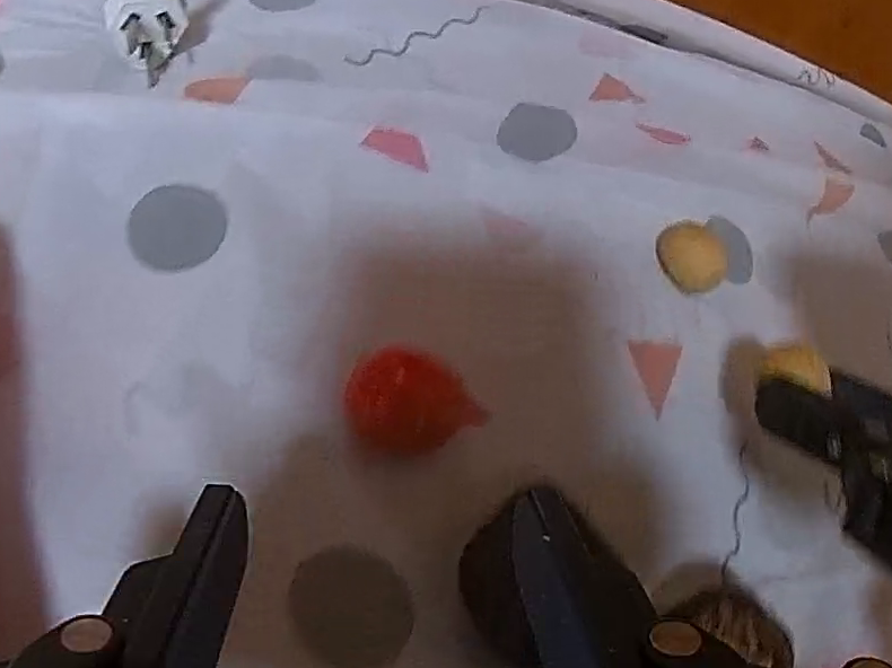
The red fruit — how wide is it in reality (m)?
Something like 0.029 m.
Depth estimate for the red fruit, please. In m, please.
The red fruit sits about 0.165 m away.
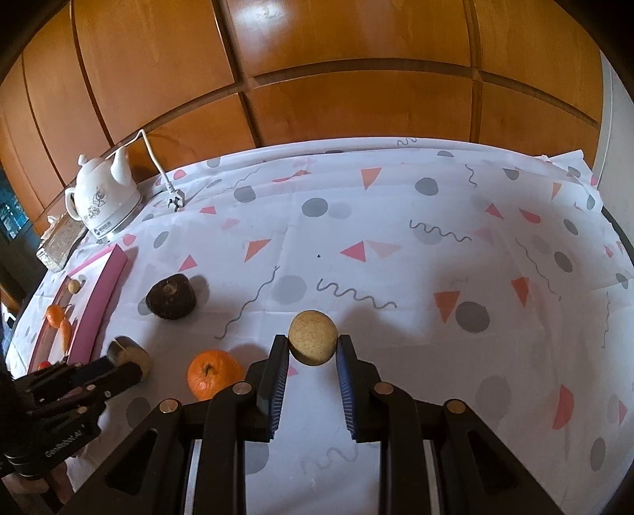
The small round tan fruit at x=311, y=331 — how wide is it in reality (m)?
Something like 0.024 m.
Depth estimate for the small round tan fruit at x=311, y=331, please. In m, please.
The small round tan fruit at x=311, y=331 sits about 0.114 m away.
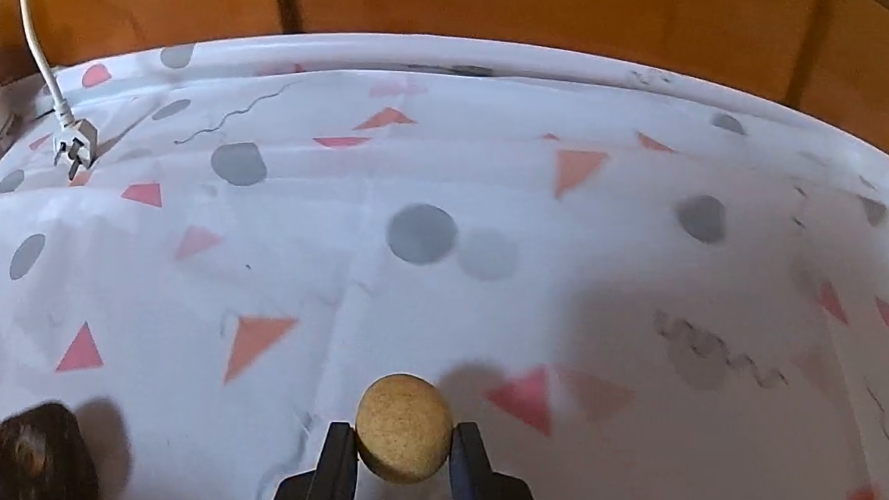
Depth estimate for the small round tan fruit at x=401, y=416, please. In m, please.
The small round tan fruit at x=401, y=416 sits about 0.115 m away.
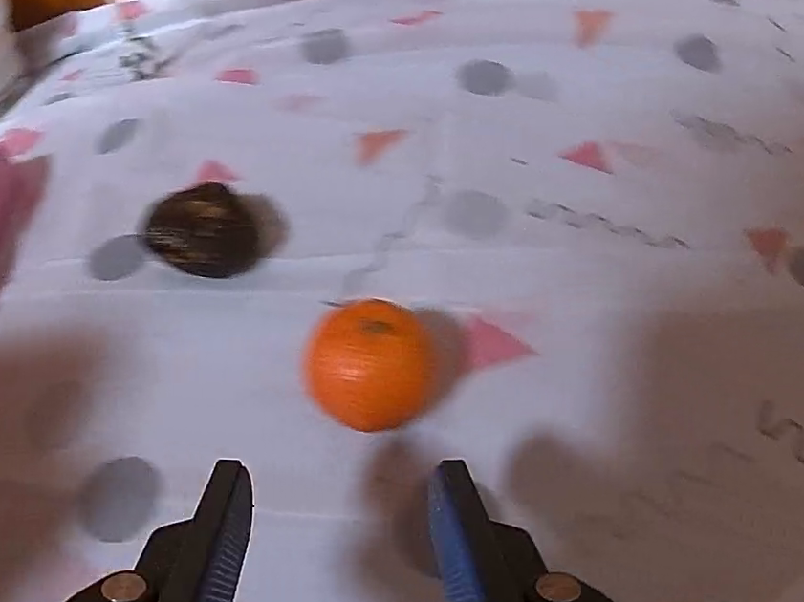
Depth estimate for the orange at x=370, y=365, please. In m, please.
The orange at x=370, y=365 sits about 0.161 m away.
